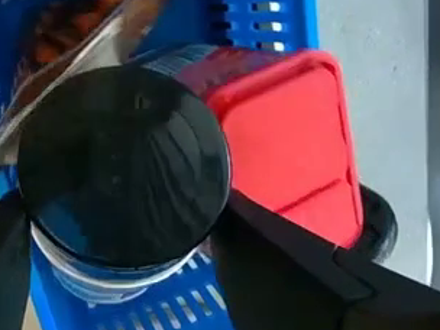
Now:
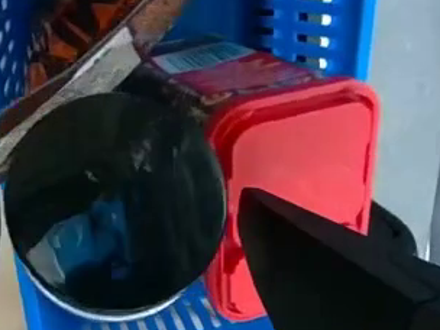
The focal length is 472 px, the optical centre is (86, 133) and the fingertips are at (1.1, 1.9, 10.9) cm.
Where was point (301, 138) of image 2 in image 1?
[279, 109]
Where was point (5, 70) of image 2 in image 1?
out of view
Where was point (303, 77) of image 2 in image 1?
[266, 58]
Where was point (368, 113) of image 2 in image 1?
[332, 76]
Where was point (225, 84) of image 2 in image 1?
[201, 76]
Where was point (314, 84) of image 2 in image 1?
[279, 60]
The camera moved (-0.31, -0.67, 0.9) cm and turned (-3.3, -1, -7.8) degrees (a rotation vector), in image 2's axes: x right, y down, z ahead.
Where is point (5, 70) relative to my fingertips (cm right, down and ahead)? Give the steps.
In image 1: out of view, so can't triangulate
Estimated depth ≈ 13.4 cm
Right of the camera = (x - centre x) * depth / focal length = (5 - 86) * 13.4 / 472 = -2.3 cm
Down from the camera = (y - centre y) * depth / focal length = (70 - 133) * 13.4 / 472 = -1.8 cm
From the fingertips = (right, down, depth) - fingertips = (-2.3, -1.8, 13.4) - (1.1, 1.9, 10.9) = (-3.4, -3.7, 2.5) cm
Between the fingers? no
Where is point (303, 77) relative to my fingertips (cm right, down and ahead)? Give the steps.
In image 1: (266, 58)
Lens distortion: small
Without the rotation = (266, 58) rotated by (3.3, 1, 7.8) degrees = (288, 56)
Disparity in y = 56 - 77 = -21 px
Pixels from centre = 56 - 133 = -77 px
Depth = (focal length * move down - pixels from centre * move ahead) / disparity = (472 * (-0.67) - (-77) * 0.9) / (-21) = (-316.24 - (-69.3)) / (-21) = -246.94 / (-21) = 11.8 cm
Right of the camera = (x - centre x) * depth / focal length = (303 - 86) * 11.8 / 472 = 5.4 cm
Down from the camera = (y - centre y) * depth / focal length = (77 - 133) * 11.8 / 472 = -1.4 cm
From the fingertips = (right, down, depth) - fingertips = (5.4, -1.4, 11.8) - (1.1, 1.9, 10.9) = (4.3, -3.3, 0.9) cm
Between the fingers? no
